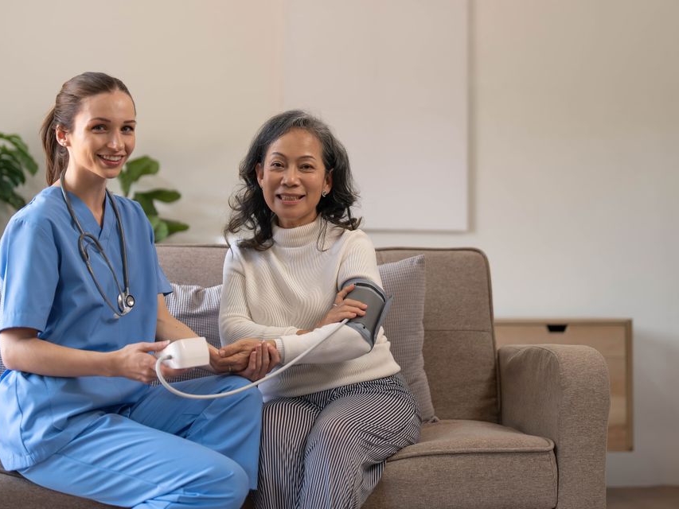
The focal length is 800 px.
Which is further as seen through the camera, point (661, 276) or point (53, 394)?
point (661, 276)

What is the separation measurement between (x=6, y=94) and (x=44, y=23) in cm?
33

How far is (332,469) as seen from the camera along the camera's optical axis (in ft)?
4.80

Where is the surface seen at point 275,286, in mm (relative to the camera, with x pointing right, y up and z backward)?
(-147, -75, -1840)

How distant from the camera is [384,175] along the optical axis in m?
3.31

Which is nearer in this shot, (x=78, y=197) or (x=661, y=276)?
(x=78, y=197)

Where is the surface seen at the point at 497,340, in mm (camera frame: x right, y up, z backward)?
(593, -325, -2986)

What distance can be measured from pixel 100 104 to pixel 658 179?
8.40 ft

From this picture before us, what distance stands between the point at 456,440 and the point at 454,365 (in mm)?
467

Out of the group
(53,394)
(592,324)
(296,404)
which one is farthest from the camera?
(592,324)

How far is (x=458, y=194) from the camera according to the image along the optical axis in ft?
10.9

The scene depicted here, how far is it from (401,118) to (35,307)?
2.20m

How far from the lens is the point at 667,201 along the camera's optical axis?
3.34 metres

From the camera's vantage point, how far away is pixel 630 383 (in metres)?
2.96

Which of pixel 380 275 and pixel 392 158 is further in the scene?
pixel 392 158

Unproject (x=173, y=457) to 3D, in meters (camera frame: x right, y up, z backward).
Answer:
(-0.28, -0.35, -1.36)

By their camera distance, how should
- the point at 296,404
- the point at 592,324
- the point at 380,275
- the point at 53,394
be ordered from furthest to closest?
the point at 592,324, the point at 380,275, the point at 296,404, the point at 53,394

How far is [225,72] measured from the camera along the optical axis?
3349mm

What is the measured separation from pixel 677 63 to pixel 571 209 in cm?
76

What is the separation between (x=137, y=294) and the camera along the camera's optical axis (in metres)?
1.60

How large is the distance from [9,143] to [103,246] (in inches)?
79.2

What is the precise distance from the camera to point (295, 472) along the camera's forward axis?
155 centimetres

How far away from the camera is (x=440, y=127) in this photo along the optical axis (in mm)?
3322
